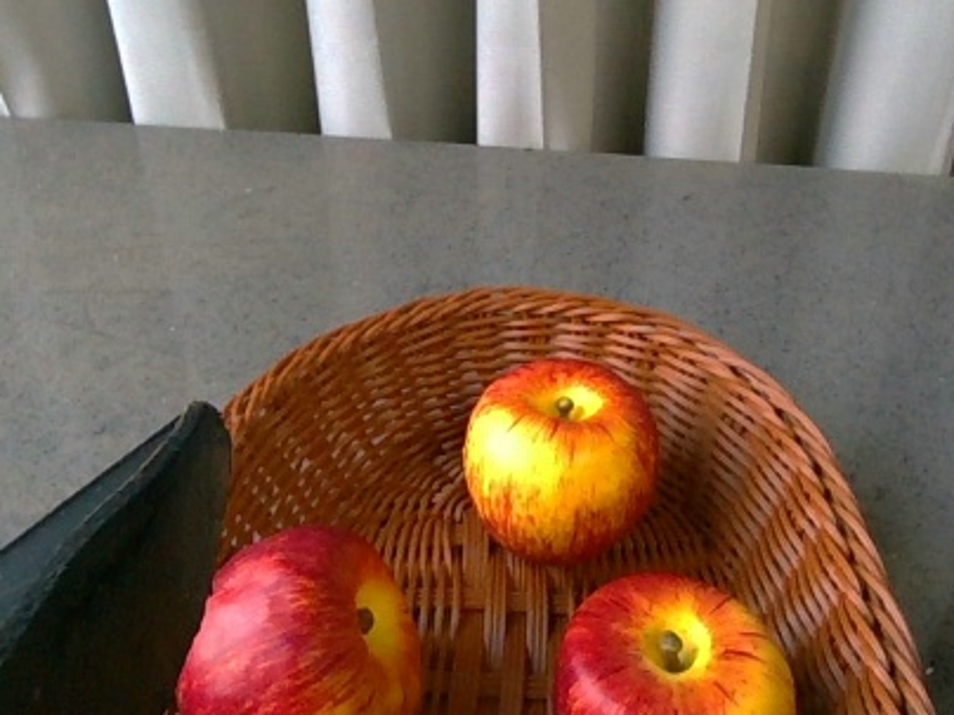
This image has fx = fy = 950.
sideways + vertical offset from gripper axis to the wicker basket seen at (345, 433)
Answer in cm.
8.0 centimetres left and 19.9 centimetres down
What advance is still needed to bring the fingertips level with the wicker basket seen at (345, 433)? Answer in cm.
About 22.6 centimetres
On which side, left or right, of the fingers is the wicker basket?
Left
